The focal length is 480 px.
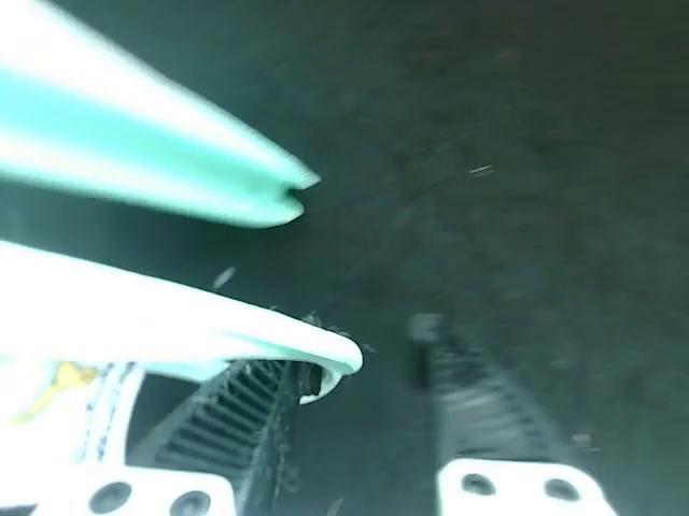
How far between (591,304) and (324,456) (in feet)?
0.366

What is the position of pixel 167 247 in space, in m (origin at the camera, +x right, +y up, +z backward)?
(-0.075, 0.004, -0.194)

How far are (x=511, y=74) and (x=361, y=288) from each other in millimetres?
123

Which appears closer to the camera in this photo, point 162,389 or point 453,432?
point 453,432

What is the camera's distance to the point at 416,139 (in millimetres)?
210

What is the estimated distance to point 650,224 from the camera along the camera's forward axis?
0.631 feet

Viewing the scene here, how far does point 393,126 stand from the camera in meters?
0.213

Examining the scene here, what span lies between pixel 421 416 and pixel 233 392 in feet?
0.281

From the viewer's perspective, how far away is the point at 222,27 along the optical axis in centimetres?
23.5

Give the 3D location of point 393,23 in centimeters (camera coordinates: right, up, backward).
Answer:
(1.8, 11.3, -23.4)

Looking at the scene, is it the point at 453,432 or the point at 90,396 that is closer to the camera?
the point at 453,432

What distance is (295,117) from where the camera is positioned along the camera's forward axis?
0.216m

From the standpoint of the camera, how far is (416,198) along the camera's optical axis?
0.200 metres

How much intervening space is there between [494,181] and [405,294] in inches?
2.45

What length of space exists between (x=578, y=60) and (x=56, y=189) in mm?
236

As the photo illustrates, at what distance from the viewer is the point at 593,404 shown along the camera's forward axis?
169 mm

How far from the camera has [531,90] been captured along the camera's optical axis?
21.8 cm

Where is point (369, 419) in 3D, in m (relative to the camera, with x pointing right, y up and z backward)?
(0.005, -0.056, -0.169)

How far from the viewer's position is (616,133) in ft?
0.683

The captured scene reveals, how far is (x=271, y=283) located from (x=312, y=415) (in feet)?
0.170
